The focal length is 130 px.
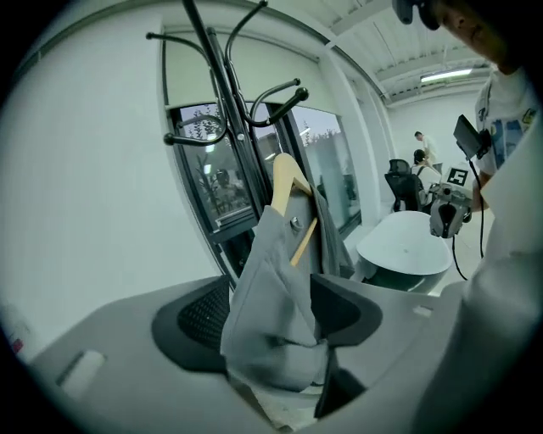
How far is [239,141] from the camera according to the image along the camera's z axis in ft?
0.683

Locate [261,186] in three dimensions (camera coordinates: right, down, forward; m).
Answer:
(-0.018, -0.054, 0.232)

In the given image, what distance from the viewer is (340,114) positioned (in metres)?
1.055

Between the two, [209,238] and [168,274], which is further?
[209,238]

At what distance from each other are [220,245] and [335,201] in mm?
1396

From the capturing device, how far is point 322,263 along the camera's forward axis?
0.301 m

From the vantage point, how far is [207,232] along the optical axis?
64.6cm

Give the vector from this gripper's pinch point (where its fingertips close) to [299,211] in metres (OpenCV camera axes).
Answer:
(0.045, -0.061, 0.133)

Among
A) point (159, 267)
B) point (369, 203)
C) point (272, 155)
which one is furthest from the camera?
point (369, 203)

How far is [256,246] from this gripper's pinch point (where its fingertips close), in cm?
3.5

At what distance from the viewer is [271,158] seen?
2.817 feet

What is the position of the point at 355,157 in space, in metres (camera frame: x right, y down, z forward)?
(0.913, -0.636, 1.184)

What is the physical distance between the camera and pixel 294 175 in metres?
0.221

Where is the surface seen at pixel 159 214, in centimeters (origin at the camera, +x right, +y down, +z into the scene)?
(-33.7, -0.1, 31.5)

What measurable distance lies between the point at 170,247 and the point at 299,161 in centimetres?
90.6

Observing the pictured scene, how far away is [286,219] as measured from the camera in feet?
0.671

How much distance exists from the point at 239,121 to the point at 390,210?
2267 mm

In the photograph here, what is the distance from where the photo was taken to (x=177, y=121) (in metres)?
0.468

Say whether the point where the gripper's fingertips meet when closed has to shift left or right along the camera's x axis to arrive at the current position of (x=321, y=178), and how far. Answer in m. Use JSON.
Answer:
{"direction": "right", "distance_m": 0.544}

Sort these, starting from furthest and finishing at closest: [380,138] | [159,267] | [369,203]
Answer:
[380,138], [369,203], [159,267]

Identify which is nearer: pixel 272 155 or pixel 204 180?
pixel 204 180

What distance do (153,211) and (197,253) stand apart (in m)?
0.192

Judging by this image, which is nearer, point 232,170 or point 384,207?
point 232,170

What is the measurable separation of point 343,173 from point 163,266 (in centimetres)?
185.5

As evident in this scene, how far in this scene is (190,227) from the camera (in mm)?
365

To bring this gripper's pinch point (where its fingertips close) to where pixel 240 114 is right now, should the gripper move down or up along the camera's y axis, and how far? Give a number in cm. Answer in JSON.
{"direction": "up", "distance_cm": 23.3}

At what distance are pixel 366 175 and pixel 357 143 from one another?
0.362 metres
